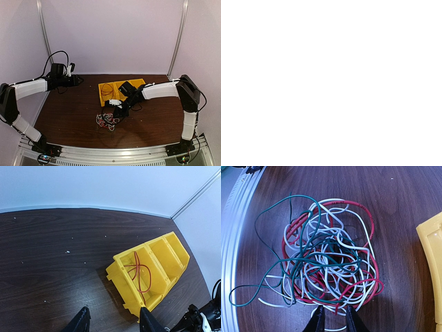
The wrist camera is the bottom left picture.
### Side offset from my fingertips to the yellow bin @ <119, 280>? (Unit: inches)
0.5 inches to the right

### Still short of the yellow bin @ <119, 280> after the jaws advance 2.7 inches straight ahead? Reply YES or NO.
YES

